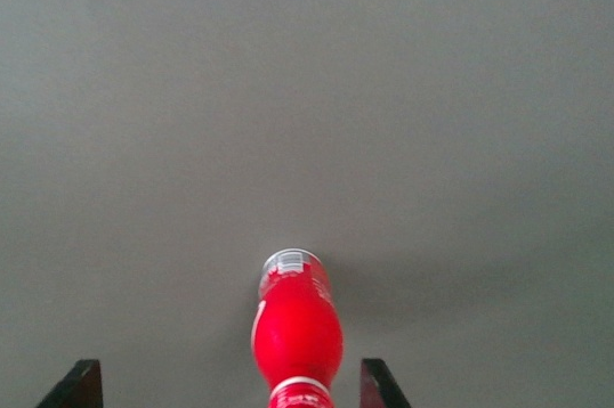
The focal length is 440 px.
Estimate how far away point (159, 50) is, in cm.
31.7
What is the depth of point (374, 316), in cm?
35.3
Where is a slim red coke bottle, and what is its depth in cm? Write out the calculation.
Location: (296, 334)
Endpoints: (256, 363), (341, 346)
Size in pixels = √((341 - 256)² + (363 - 346)²) = 87 px
Physical size ≈ 4.3 cm
Distance = focal length × physical size / size in pixels = 440 × 4.3 / 87 = 21.7 cm
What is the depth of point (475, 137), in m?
0.32
